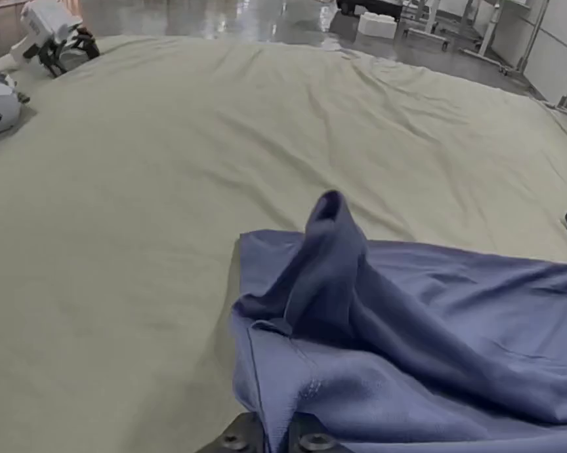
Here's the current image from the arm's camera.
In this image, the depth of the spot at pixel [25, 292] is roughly 29 centimeters.
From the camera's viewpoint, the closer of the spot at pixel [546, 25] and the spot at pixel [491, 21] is the spot at pixel [546, 25].
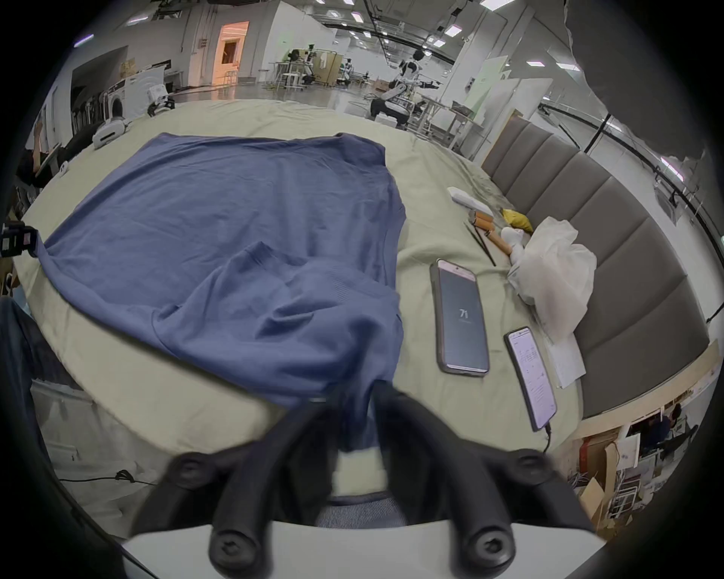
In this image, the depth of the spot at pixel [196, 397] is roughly 13 centimeters.
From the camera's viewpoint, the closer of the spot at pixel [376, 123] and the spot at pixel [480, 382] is the spot at pixel [480, 382].
